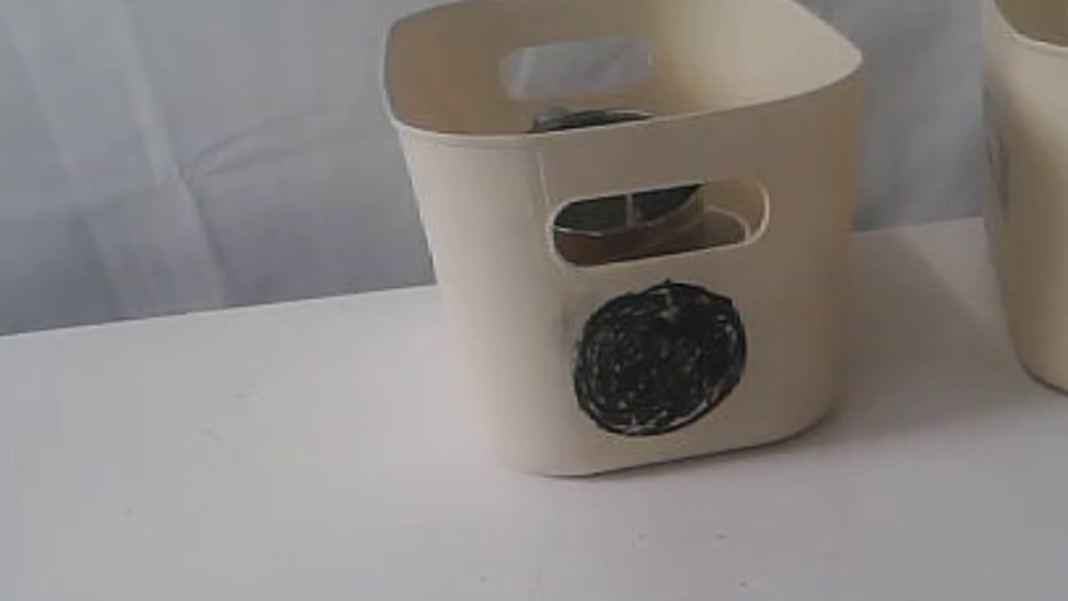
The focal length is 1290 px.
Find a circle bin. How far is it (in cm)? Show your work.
Pixel: (623, 347)
Endpoints: (431, 250), (855, 192)
Size in pixels = sqrt((855 - 431)^2 + (250 - 192)^2) = 428 px
True size ≈ 15.9 cm
Depth = focal length * true size / size in pixels = 1290 * 15.9 / 428 = 47.9 cm
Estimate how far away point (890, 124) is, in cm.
75.8
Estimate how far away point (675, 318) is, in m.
0.482
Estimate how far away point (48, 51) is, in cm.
70.8
